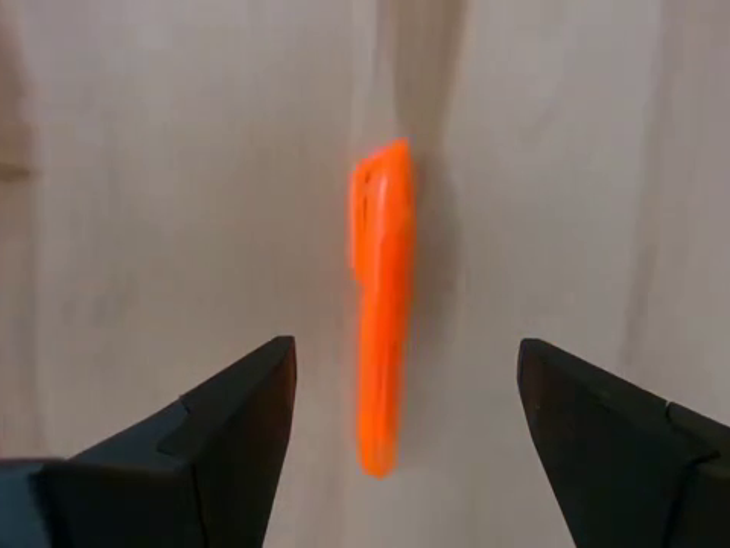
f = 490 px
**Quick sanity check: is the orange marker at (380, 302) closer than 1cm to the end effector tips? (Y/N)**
N

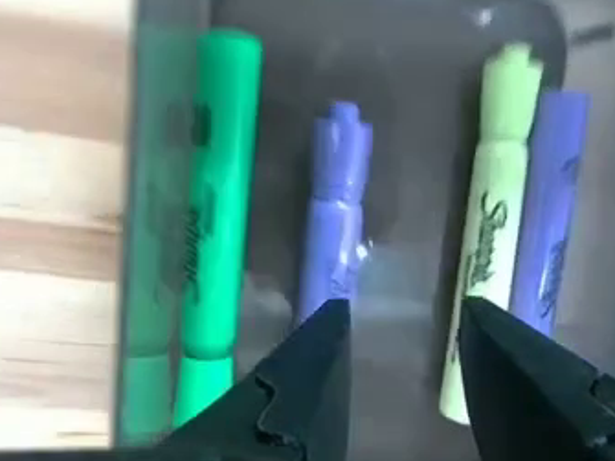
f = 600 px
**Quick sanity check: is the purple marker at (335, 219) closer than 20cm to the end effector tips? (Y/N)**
Y

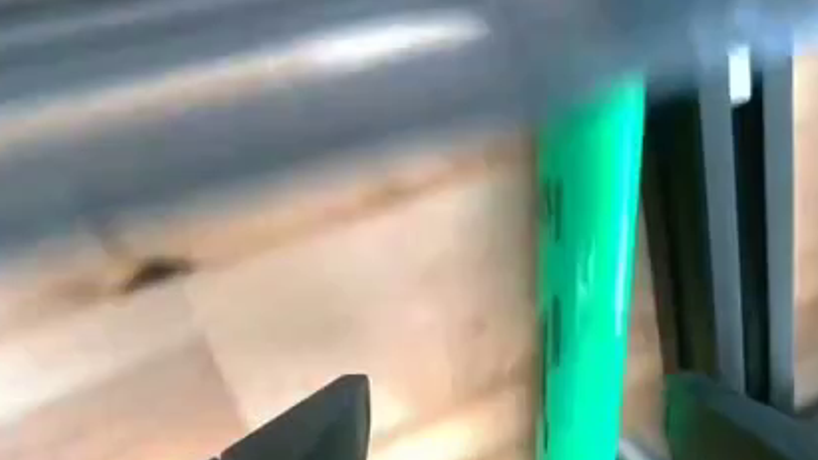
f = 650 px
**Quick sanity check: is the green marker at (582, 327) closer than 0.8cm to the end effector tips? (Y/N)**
N

